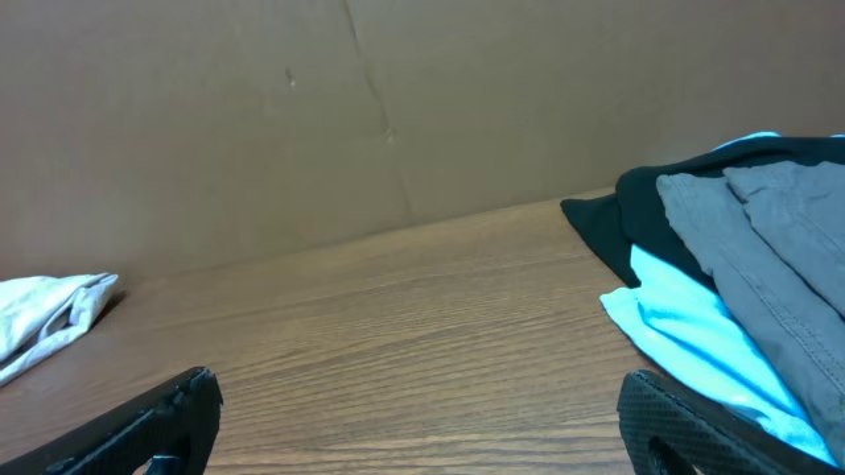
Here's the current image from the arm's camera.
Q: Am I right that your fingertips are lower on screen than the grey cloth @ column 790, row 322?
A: yes
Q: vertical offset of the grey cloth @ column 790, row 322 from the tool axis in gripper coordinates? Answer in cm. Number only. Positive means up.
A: -8.9
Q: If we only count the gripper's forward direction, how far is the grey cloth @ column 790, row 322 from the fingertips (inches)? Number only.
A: 5.9
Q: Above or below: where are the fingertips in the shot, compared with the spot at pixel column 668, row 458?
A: above
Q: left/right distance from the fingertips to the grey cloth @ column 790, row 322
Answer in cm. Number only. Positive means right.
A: 23.3
